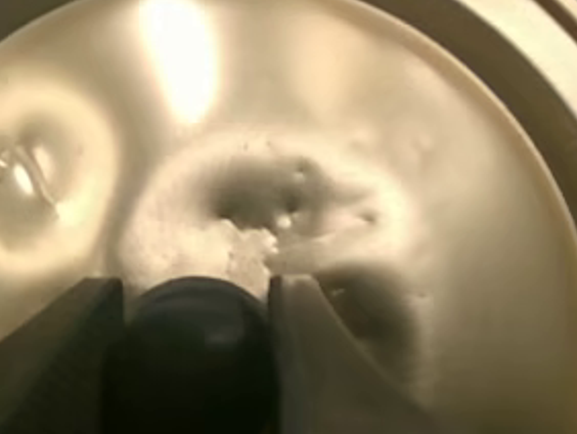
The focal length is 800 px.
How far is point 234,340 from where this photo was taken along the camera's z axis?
0.116 meters

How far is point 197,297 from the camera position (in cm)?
12.0

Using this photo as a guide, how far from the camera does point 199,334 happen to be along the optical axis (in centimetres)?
11.6

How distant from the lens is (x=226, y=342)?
0.381 feet
